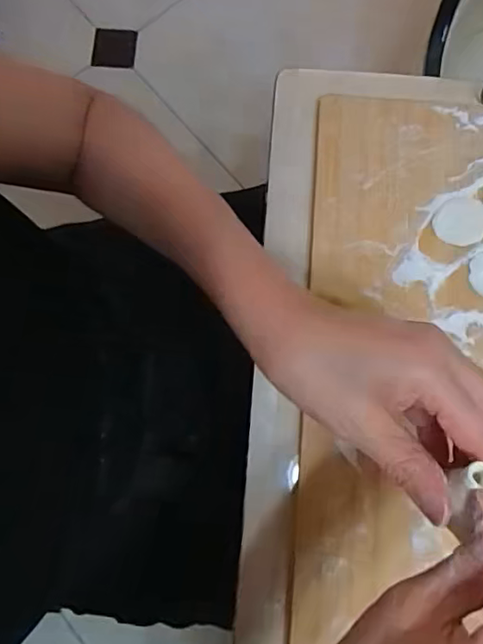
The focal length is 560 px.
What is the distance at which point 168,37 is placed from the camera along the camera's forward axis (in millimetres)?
1259

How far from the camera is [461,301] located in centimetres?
41.0

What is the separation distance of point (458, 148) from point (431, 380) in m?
0.266

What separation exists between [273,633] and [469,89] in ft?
1.440

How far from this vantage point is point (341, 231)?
42.3cm

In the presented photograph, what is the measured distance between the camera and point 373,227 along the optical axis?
16.53 inches

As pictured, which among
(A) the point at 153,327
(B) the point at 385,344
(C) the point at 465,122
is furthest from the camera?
(A) the point at 153,327

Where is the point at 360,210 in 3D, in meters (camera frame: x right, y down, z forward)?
(0.094, -0.088, 0.422)

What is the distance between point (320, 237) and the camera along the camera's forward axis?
0.425m

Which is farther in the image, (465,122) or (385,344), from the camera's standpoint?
(465,122)

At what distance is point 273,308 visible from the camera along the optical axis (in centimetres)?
26.9

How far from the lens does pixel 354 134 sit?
42.6cm

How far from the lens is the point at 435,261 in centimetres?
41.5

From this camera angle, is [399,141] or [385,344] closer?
[385,344]

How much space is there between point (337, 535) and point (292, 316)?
0.693ft

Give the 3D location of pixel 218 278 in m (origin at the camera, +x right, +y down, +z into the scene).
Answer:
(-0.011, -0.024, 0.287)

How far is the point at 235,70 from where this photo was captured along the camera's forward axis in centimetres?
128.6

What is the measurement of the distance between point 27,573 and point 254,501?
0.714ft

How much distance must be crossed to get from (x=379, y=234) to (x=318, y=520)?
21.2 centimetres

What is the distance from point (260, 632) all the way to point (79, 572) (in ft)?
0.625

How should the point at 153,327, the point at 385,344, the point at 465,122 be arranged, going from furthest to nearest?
the point at 153,327 > the point at 465,122 > the point at 385,344

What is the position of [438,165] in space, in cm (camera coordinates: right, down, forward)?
(16.0, -12.7, 42.2)

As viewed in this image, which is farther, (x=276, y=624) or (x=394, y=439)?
(x=276, y=624)
